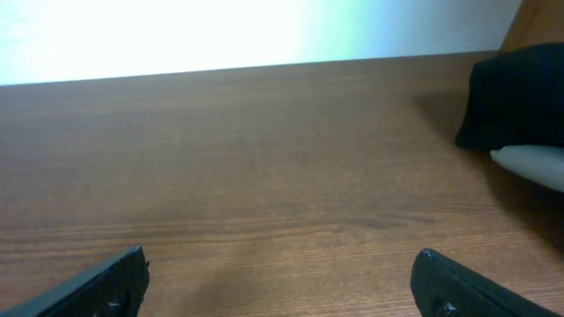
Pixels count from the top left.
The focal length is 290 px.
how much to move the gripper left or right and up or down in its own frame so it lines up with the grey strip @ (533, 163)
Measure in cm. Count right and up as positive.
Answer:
[+26.0, -5.5]
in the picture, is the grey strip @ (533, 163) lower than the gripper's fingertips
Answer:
no
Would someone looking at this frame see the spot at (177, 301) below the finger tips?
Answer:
yes
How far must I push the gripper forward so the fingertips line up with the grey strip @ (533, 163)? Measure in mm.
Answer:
192
